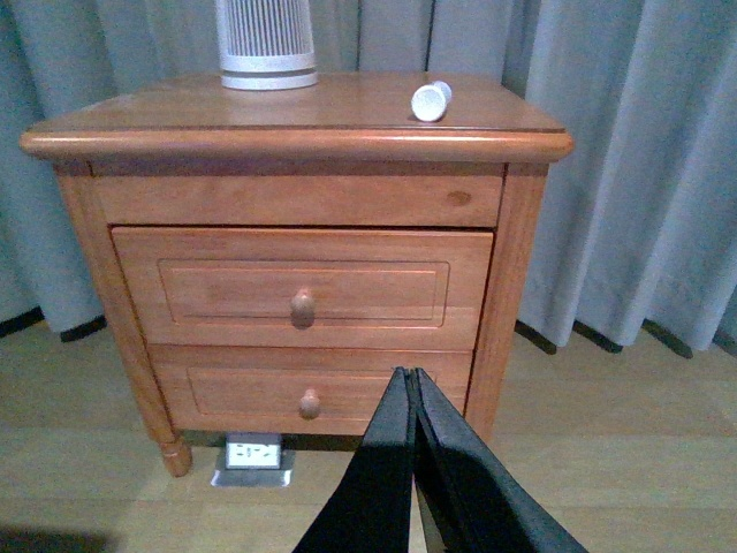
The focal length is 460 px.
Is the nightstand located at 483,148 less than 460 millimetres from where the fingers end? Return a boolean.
True

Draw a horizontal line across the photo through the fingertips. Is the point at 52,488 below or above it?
Below

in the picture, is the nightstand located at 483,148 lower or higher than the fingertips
Higher

